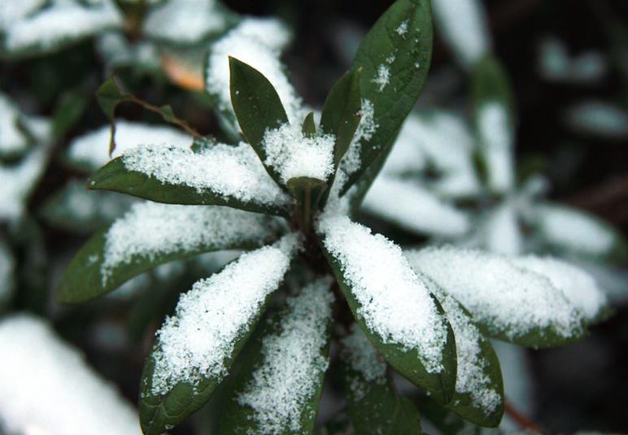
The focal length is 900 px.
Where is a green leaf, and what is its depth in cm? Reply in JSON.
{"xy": [208, 239], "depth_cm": 24.6}
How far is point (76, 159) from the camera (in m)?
0.314
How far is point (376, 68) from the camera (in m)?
0.243
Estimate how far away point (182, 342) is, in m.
0.220
